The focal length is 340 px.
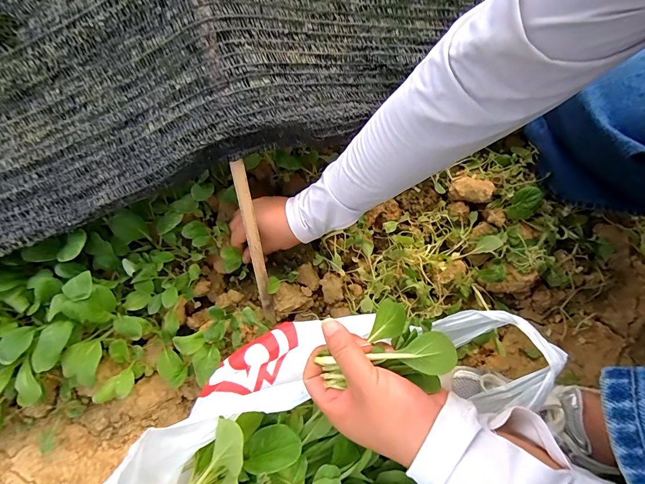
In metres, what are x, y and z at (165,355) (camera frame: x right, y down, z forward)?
(-0.183, 0.132, 0.399)

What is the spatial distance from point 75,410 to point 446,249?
511mm

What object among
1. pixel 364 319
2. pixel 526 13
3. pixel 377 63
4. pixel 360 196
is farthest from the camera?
pixel 377 63

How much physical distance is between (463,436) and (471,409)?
0.062 feet

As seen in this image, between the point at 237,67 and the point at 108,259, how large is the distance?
26.5cm

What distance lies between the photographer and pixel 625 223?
498 millimetres

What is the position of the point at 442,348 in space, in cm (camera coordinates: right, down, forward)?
(7.9, 7.0, 22.4)

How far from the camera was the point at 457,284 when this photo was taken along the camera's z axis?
460 millimetres

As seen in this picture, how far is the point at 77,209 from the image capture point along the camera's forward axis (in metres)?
0.349

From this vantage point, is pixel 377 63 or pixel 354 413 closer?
pixel 354 413

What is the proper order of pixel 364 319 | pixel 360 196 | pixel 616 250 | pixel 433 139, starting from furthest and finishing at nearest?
pixel 616 250, pixel 360 196, pixel 364 319, pixel 433 139

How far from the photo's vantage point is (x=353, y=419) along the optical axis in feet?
0.710

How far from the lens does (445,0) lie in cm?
42.3

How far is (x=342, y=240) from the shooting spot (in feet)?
1.553

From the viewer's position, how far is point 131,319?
1.295 feet

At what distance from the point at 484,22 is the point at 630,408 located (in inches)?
9.14

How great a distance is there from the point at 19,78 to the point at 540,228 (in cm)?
63.4

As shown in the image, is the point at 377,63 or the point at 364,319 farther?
the point at 377,63

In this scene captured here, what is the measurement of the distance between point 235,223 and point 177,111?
0.469 feet

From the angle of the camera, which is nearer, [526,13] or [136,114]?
[526,13]

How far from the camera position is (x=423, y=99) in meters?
0.274

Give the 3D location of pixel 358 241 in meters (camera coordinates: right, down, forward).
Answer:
(0.048, 0.000, 0.455)

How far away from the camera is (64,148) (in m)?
0.347
